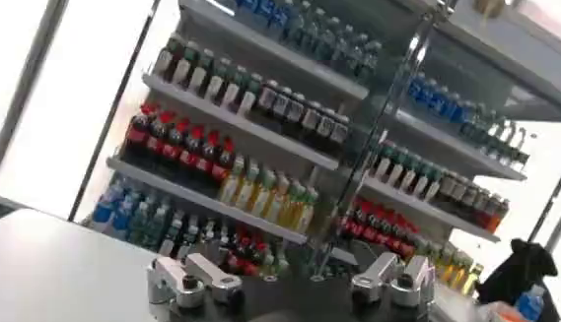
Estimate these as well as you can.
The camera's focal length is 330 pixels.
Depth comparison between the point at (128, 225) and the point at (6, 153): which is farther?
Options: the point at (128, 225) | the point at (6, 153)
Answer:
the point at (6, 153)
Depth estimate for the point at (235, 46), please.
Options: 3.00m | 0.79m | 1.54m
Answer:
1.54m
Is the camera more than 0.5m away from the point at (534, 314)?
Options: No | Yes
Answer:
Yes
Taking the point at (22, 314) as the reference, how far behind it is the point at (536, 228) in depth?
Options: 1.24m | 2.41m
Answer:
1.24m
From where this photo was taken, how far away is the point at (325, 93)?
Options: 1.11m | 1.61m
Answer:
1.61m
